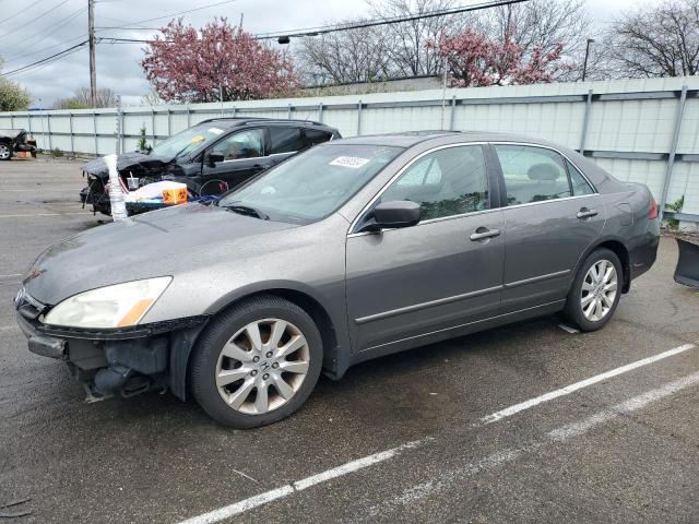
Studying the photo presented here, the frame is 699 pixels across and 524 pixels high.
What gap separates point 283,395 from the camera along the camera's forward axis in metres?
3.19

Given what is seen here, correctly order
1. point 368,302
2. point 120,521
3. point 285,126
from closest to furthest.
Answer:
point 120,521, point 368,302, point 285,126

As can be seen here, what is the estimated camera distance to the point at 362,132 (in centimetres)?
1433

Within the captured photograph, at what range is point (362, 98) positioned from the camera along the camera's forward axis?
14.1 meters

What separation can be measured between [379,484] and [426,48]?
122ft

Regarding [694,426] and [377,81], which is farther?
[377,81]

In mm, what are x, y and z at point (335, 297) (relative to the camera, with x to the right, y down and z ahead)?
(-77, 199, 3234)

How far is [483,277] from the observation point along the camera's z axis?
3873mm

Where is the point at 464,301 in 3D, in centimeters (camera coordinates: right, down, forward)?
(76, 26, 382)

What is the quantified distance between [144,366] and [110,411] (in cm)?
67

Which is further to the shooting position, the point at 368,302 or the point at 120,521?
the point at 368,302

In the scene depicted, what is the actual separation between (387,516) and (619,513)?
1.01 m

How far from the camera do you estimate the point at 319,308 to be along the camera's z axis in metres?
3.25

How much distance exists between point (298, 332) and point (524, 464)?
1335 millimetres

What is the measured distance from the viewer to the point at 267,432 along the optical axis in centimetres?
311

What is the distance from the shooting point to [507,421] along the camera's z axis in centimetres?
328

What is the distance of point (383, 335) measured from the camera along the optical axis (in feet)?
11.5

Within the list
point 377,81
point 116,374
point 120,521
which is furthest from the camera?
point 377,81

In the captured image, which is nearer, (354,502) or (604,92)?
(354,502)

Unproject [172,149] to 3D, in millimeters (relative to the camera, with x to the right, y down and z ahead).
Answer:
(-2766, -1762, 8984)

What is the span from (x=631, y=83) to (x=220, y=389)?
918 centimetres

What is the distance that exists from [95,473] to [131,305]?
0.80 metres

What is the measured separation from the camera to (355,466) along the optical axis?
2.81 m
